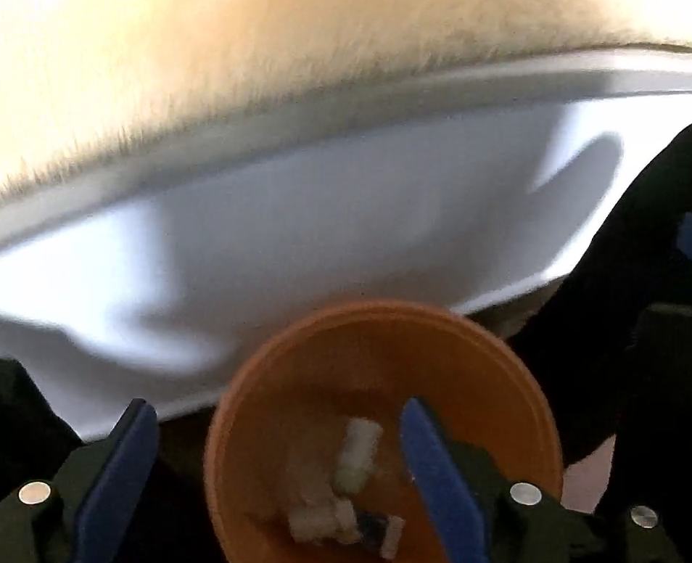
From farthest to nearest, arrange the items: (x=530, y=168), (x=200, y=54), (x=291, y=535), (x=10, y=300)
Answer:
1. (x=291, y=535)
2. (x=530, y=168)
3. (x=10, y=300)
4. (x=200, y=54)

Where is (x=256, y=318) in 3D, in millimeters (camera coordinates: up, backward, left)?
(-28, -331, 67)

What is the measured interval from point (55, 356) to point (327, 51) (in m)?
0.27

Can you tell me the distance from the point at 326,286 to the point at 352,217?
0.268 ft

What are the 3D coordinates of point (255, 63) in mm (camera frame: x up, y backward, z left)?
(68, -124, 26)

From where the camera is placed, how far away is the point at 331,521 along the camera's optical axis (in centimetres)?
42.2

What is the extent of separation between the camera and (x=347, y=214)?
0.857ft

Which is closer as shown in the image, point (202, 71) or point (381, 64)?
point (202, 71)

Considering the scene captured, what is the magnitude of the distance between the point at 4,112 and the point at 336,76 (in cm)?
10.8

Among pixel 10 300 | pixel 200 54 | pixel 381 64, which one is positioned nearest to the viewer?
pixel 200 54

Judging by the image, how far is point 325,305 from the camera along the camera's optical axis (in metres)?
0.36

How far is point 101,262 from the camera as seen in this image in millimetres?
207

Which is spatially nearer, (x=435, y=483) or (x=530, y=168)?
(x=435, y=483)

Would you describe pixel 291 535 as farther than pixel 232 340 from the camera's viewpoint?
Yes

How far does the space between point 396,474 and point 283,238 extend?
31.9 cm

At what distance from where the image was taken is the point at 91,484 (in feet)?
0.22

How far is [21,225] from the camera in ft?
0.45

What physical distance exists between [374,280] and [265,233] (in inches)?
5.09

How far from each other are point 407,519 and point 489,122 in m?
0.40

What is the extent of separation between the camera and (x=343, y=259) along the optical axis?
12.02 inches

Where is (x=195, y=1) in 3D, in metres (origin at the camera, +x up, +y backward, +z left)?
(0.083, -0.107, 0.041)

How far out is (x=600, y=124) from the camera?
27.2cm

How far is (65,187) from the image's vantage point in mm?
130
